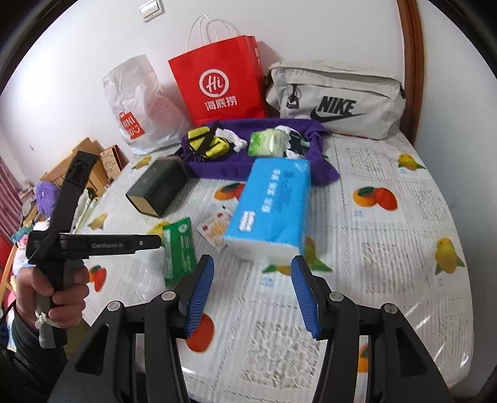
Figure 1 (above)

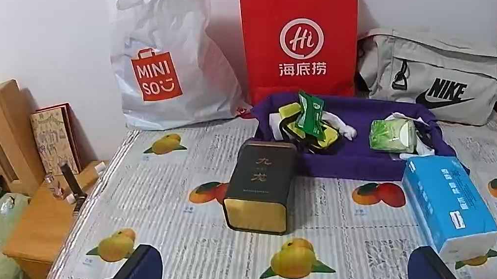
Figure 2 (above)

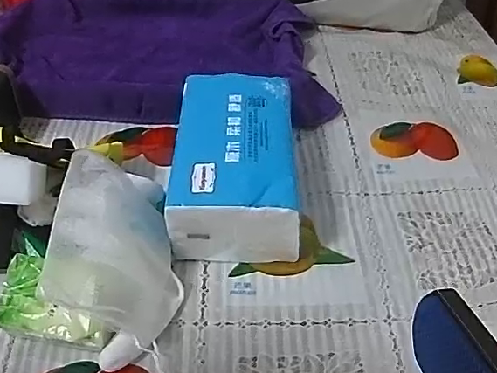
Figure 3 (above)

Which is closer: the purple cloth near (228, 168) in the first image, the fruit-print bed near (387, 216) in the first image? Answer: The fruit-print bed.
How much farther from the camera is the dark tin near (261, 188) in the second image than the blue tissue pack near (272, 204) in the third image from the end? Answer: 14.0 centimetres.
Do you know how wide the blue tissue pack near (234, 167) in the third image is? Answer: ~8.6 centimetres.
